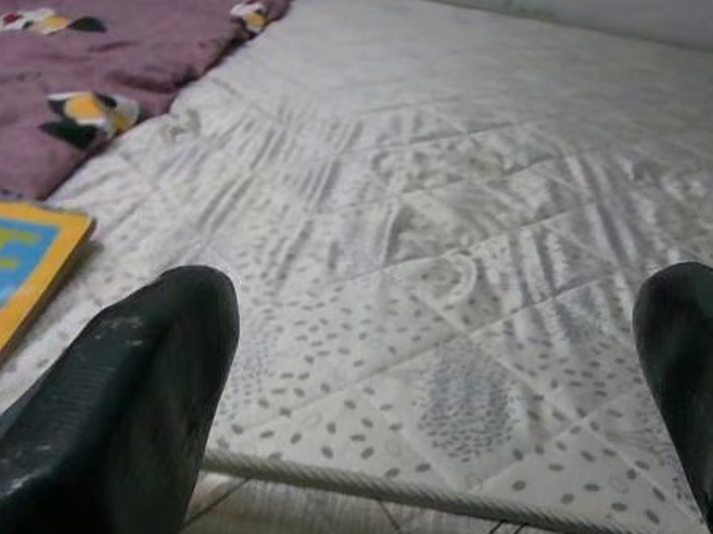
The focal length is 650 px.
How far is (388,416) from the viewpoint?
38.4 centimetres

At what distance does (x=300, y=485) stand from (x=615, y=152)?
629 mm

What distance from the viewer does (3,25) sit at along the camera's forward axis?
0.869 metres

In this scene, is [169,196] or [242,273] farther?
[169,196]

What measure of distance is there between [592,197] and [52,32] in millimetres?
716

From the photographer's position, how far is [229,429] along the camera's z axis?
0.366 m

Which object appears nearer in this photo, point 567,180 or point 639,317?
point 639,317

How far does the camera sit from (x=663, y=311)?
0.089m

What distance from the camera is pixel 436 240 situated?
0.561 metres

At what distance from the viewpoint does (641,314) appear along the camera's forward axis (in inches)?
3.85

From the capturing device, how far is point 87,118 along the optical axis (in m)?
0.635

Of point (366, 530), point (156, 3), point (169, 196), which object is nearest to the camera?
point (366, 530)

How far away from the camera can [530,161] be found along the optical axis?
735mm

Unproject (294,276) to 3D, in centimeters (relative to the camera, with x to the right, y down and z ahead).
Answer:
(-4.7, 0.7, 49.5)

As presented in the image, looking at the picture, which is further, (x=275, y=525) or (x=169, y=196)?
(x=169, y=196)

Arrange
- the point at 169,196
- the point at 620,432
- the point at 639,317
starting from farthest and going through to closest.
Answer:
the point at 169,196
the point at 620,432
the point at 639,317

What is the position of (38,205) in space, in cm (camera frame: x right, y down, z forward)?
(-23.3, -4.5, 48.8)

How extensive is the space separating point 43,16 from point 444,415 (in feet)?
2.714

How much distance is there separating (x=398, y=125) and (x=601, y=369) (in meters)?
0.435

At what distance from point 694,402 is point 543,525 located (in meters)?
0.286

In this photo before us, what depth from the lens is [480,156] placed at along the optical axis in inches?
28.61

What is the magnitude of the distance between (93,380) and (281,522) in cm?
29.7

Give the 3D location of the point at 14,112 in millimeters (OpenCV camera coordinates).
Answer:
(-316, -144, 616)
